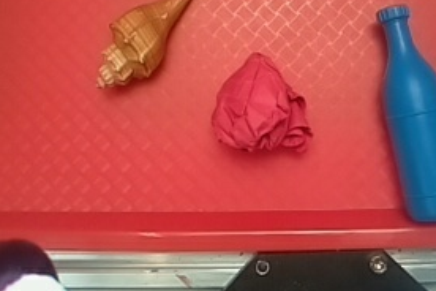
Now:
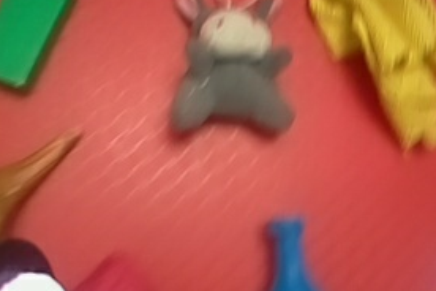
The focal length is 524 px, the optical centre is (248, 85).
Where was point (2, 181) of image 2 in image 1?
[154, 10]
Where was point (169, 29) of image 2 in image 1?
out of view
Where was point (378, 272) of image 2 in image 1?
out of view
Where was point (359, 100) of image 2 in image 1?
out of view
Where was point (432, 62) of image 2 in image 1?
out of view
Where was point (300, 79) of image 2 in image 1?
out of view
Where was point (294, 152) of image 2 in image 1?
out of view
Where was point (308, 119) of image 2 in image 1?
out of view
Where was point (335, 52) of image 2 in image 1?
out of view
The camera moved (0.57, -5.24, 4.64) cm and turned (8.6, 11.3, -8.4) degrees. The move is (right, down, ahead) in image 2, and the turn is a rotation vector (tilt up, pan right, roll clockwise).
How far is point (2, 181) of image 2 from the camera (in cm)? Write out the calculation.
Match in image 1: (154, 10)
Lens distortion: too large to triangulate
Depth by eye ≈ 22.9 cm
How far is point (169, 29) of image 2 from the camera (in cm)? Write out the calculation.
Match in image 1: out of view, so can't triangulate
Depth by eye ≈ 27.4 cm
